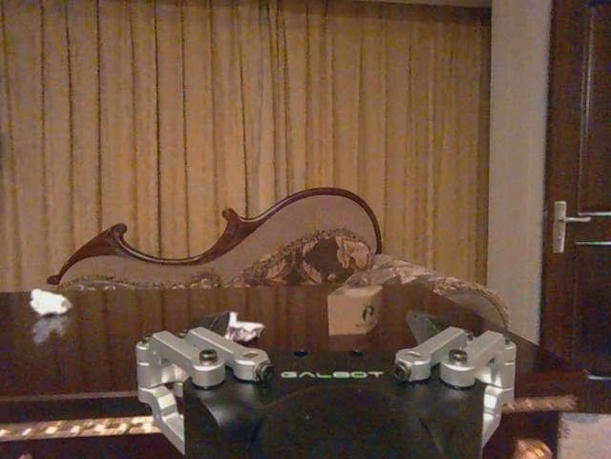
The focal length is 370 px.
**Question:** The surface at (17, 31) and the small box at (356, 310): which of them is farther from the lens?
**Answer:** the surface at (17, 31)

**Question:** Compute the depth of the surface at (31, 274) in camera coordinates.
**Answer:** approximately 233cm

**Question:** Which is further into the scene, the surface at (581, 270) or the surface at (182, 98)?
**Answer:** the surface at (182, 98)

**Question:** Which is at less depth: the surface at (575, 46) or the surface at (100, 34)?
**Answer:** the surface at (575, 46)

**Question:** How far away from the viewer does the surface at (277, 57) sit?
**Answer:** approximately 242cm

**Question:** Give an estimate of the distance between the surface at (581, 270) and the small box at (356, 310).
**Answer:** approximately 172cm

